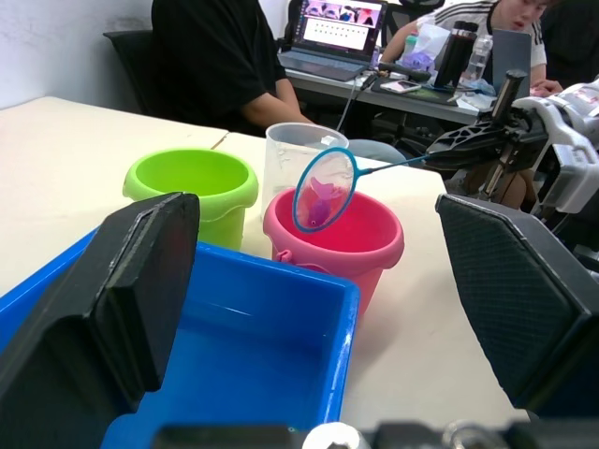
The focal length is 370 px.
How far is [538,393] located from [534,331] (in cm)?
1.2

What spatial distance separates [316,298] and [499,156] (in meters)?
0.191

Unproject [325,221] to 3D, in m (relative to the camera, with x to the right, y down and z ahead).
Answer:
(0.025, -0.001, 0.322)

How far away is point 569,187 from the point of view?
26.8cm

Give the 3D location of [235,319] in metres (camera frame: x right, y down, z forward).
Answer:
(-0.048, 0.076, 0.287)

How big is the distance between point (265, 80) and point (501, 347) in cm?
106.8

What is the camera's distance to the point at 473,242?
0.082 metres

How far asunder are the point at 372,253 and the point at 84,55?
2.710 feet

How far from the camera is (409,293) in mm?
368

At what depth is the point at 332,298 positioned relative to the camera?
258 mm

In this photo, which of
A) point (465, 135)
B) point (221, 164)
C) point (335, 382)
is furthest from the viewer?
point (221, 164)

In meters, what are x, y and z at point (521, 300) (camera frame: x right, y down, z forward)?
(0.041, 0.014, 0.066)

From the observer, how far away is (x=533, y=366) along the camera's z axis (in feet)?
0.209

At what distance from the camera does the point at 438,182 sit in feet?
2.049

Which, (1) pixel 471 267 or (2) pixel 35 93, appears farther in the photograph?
(2) pixel 35 93

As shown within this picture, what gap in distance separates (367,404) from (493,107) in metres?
0.246

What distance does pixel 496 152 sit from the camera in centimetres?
29.7

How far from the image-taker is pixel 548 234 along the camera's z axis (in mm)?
70

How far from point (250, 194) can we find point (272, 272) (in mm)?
93

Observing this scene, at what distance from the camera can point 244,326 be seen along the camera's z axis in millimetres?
287

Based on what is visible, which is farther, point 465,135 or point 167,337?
point 465,135

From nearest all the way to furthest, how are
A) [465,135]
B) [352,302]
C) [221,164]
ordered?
[352,302]
[465,135]
[221,164]

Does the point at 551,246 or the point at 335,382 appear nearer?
the point at 551,246
